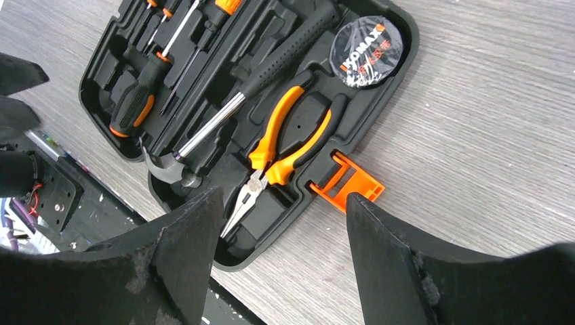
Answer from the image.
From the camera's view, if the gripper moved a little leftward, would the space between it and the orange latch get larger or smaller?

larger

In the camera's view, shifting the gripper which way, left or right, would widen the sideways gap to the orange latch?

left

